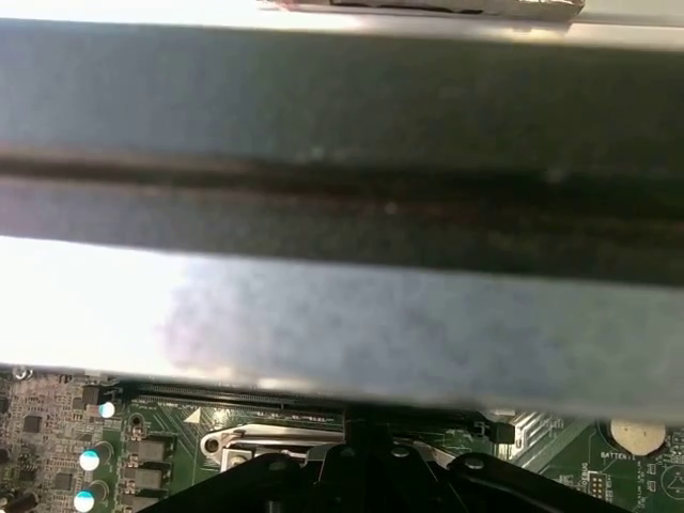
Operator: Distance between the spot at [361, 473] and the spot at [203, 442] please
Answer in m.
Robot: 0.098 metres
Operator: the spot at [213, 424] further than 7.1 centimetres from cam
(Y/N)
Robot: Y
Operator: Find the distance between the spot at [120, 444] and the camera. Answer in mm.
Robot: 170 millimetres
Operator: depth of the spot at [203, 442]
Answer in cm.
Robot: 16.7 centimetres
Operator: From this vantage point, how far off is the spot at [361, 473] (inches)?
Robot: 3.7 inches
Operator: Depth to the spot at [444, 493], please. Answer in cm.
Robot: 8.7 centimetres
